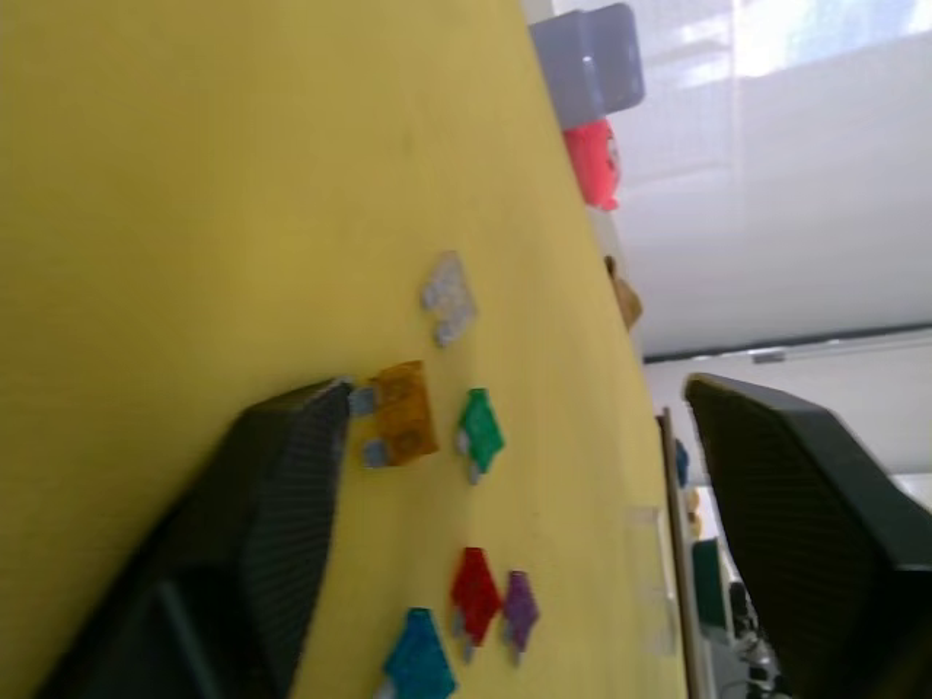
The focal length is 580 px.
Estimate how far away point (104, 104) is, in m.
0.064
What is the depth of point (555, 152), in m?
0.346
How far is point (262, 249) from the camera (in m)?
0.087
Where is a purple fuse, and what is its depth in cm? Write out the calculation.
Pixel: (522, 612)
Edge pixels: (518, 571), (523, 650)
Span in pixels = √((523 − 518)² + (650 − 571)²) = 79 px
Actual span ≈ 2.2 cm
Depth = focal length × actual span / span in pixels = 580 × 2.2 / 79 = 16.2 cm
